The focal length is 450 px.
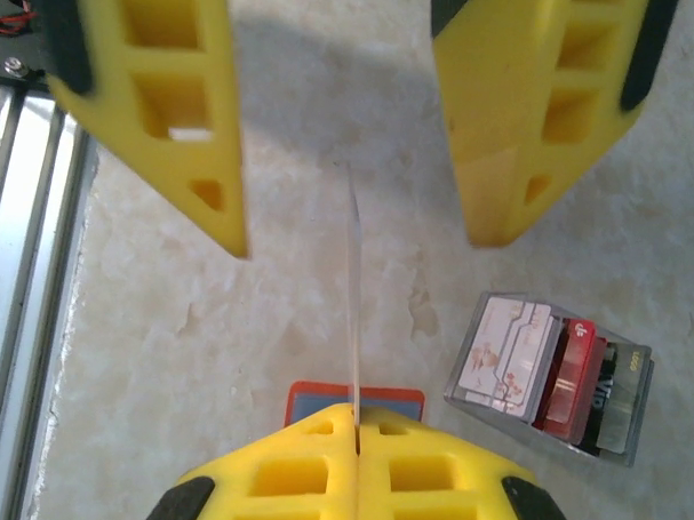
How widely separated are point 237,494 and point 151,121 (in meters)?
0.06

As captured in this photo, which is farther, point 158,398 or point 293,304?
point 293,304

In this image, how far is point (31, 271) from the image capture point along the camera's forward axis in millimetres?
321

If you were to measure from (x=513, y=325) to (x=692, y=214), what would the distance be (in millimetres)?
312

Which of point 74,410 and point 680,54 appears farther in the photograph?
point 680,54

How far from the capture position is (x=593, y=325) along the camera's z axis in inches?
14.02

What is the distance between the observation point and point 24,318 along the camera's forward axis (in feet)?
1.02

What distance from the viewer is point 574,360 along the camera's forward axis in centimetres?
35.0

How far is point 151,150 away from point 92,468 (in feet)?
1.02

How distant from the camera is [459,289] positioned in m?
0.41

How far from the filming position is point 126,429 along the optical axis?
12.28 inches

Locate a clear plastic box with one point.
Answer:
[552,376]

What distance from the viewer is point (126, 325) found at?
0.33 metres

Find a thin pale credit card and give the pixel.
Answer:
[355, 290]

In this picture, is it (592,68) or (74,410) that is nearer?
(592,68)

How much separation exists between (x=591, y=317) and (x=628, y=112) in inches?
16.04

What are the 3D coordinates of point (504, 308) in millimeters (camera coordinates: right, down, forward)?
(137, 42, 388)

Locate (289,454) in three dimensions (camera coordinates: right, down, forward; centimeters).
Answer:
(-0.9, 3.1, 7.1)

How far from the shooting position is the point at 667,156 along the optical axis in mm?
524
